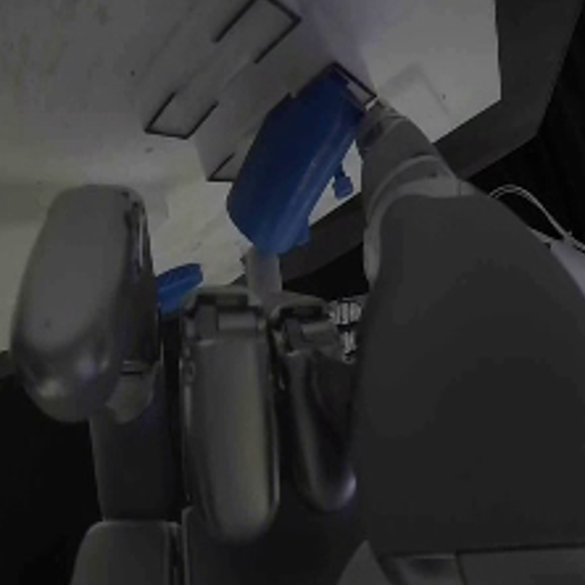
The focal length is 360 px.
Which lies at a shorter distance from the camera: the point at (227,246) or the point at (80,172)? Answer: The point at (80,172).
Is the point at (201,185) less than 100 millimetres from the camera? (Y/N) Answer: N.
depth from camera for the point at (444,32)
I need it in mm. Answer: 145 millimetres.
